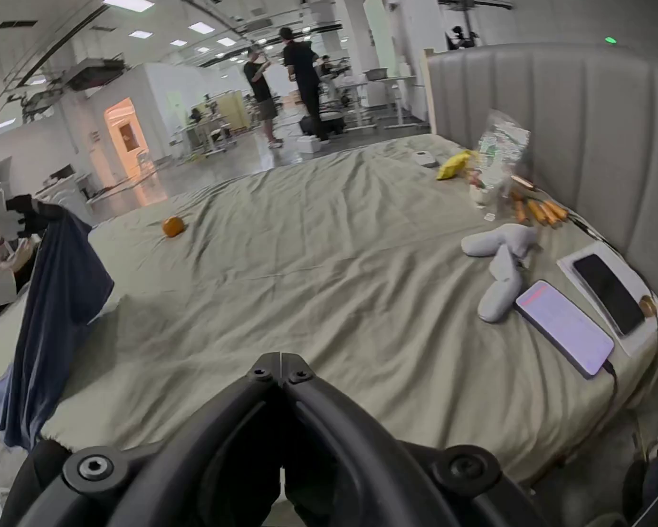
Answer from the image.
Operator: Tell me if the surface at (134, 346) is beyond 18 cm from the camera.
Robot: yes
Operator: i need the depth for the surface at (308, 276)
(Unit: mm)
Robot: 477
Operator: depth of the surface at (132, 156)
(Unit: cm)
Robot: 572.5
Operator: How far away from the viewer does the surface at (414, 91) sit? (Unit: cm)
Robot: 329.9
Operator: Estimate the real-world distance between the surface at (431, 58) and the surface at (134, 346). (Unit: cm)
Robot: 133.2
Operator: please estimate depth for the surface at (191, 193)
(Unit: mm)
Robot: 1104
